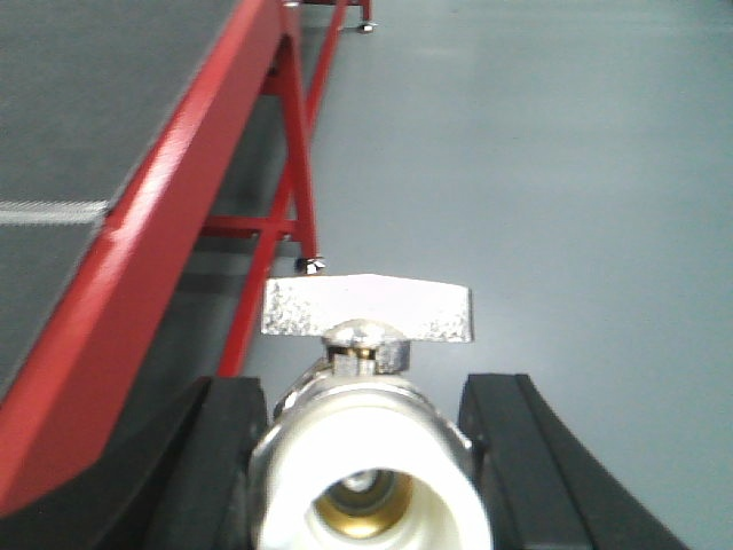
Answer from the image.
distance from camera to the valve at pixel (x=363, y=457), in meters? It's roughly 0.096 meters from the lens.
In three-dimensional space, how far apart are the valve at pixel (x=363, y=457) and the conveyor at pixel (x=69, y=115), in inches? Just about 24.0 inches.
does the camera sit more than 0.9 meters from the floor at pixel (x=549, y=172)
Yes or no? Yes.
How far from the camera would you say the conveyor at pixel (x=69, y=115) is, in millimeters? The conveyor at pixel (x=69, y=115) sits about 597 millimeters away.
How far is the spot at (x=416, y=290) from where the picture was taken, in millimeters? I'd estimate 198 millimeters.
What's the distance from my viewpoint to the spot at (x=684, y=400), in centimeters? 122.1 centimeters or so.
